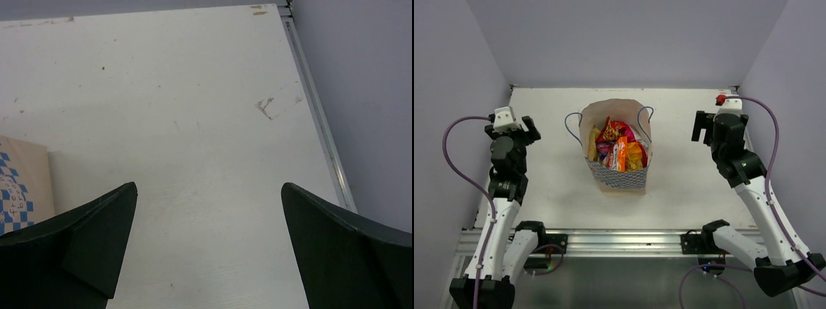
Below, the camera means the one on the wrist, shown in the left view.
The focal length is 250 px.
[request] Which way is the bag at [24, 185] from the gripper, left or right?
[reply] Left.
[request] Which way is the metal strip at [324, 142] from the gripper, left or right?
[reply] Right.
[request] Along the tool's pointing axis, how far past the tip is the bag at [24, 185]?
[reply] 3.7 inches.
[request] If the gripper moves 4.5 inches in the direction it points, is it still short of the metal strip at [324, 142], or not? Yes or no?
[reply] Yes.
